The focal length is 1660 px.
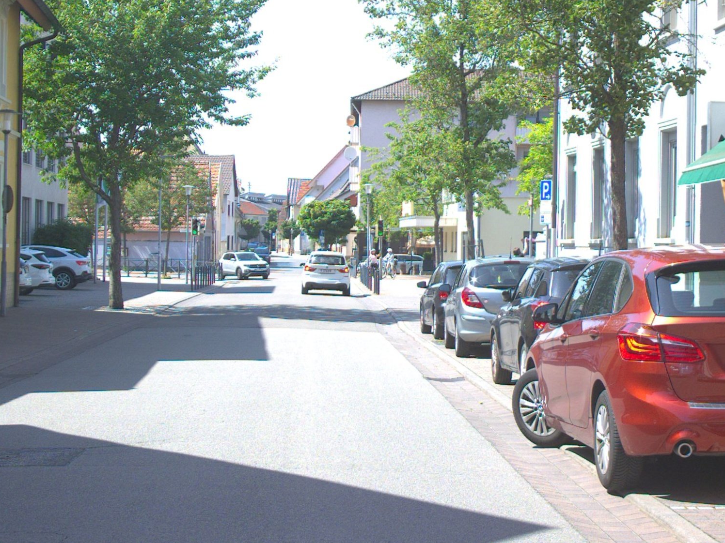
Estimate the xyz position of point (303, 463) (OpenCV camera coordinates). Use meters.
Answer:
(-0.39, 1.27, 11.04)

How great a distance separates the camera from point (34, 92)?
134ft

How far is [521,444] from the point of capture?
13.1m

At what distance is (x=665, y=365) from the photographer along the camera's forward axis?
10.0 metres

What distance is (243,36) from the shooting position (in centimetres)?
4081

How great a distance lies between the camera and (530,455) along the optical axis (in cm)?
1230

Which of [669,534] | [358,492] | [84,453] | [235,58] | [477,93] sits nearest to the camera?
[669,534]

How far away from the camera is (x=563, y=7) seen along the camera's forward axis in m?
15.1

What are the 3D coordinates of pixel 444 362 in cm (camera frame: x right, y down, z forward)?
(116, 128, 2357)

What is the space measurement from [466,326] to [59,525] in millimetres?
17372

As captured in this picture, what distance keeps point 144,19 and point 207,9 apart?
1.52 meters

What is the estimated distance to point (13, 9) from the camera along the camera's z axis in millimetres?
37732

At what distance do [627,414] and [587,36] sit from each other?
17.9 feet

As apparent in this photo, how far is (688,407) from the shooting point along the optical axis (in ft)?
32.5

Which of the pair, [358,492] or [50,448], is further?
[50,448]

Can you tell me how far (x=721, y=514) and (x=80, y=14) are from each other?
107ft

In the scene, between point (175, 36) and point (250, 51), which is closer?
point (175, 36)

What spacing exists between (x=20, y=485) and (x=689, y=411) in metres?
3.97

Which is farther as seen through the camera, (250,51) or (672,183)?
(250,51)

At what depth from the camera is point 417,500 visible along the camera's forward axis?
9.60 metres

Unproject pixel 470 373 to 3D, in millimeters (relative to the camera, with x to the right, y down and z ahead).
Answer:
(1384, 1293, 21247)

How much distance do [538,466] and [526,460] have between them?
0.12 meters

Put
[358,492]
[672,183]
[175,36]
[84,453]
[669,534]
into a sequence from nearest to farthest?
[669,534] < [358,492] < [84,453] < [672,183] < [175,36]
